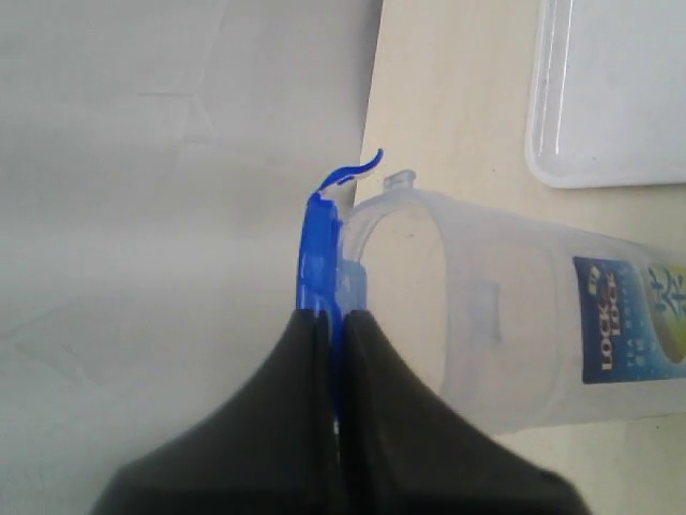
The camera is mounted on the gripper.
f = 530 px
nearest pick (the surface at (97, 332), the surface at (512, 153)): The surface at (512, 153).
estimated depth of the surface at (130, 417): 0.497 metres.
farther from viewpoint the surface at (62, 432) vs the surface at (418, 460): The surface at (62, 432).
depth of the surface at (615, 178): 0.284 metres.
depth reading for the surface at (69, 424): 0.477 metres.
the surface at (97, 332) ↔ the surface at (615, 178) distance: 0.435 metres.
the surface at (512, 153) to the surface at (418, 460) dist: 0.329 metres.
distance from the surface at (69, 424) to the surface at (130, 417): 0.051 metres.
